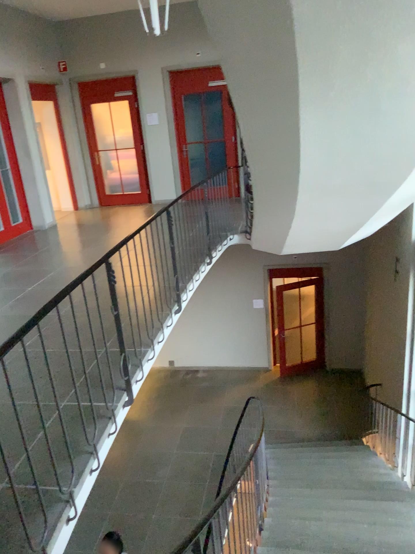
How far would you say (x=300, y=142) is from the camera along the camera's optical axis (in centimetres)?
274

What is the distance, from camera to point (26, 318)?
4262 millimetres

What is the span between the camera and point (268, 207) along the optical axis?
4.29m

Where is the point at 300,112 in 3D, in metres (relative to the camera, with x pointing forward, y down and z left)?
(2.39, -0.83, -0.49)

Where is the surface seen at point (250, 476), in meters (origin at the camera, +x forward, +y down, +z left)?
(3.08, 1.37, -0.30)

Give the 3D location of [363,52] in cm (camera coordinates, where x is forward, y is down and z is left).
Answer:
(191, -91, -65)

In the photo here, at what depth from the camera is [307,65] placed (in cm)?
201

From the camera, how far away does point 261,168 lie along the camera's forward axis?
133 inches

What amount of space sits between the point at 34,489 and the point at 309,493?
3.49 metres

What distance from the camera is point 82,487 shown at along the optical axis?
2277 millimetres

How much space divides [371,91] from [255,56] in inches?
23.4

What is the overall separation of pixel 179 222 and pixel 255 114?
191 centimetres

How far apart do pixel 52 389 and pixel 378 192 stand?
2.86 metres

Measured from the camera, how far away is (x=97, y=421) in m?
2.75

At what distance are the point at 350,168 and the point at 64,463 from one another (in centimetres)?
250

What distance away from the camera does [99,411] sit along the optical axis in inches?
111

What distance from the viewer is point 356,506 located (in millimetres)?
4555
